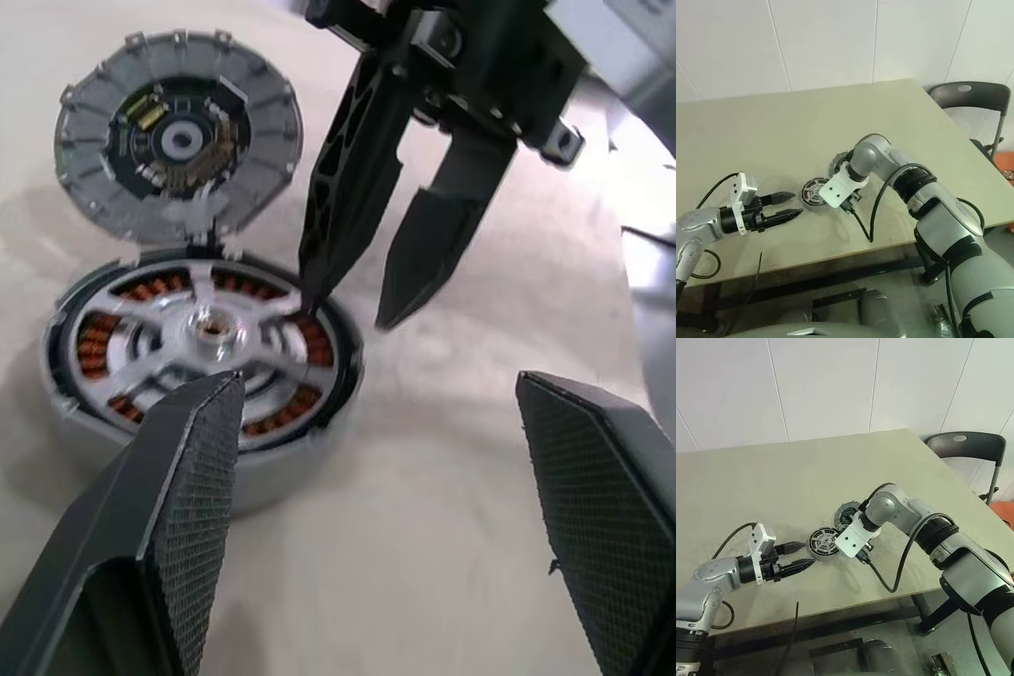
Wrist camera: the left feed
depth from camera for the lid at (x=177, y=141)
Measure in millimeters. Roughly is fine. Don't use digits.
one hundred eighty-one millimetres

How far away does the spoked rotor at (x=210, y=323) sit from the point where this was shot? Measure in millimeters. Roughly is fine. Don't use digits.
one hundred sixty-six millimetres

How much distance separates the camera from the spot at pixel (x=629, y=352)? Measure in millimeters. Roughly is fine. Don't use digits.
two hundred fifty millimetres

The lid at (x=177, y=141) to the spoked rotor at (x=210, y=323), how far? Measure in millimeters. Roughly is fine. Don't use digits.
sixty-three millimetres

